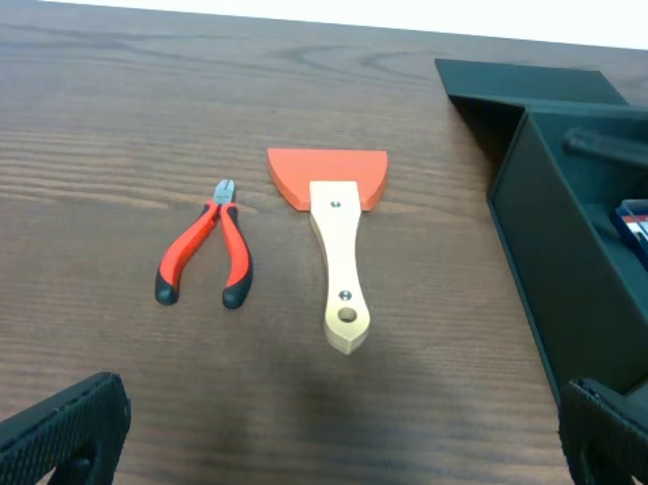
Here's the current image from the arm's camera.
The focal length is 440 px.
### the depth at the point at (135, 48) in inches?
The z-distance from the camera to the point at (135, 48) is 18.7 inches.

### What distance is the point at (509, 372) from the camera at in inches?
Looking through the camera, the point at (509, 372) is about 9.5 inches away.

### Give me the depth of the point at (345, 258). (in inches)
The estimated depth of the point at (345, 258) from the camera is 10.5 inches.

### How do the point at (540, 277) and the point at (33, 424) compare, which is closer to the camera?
Of the point at (540, 277) and the point at (33, 424), nearest the camera position is the point at (33, 424).

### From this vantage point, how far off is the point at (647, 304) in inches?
Looking through the camera, the point at (647, 304) is about 10.7 inches away.

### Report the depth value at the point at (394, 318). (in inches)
The distance from the camera to the point at (394, 318) is 10.3 inches.

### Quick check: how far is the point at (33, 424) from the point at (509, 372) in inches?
As the crow flies, the point at (33, 424) to the point at (509, 372) is 9.0 inches.

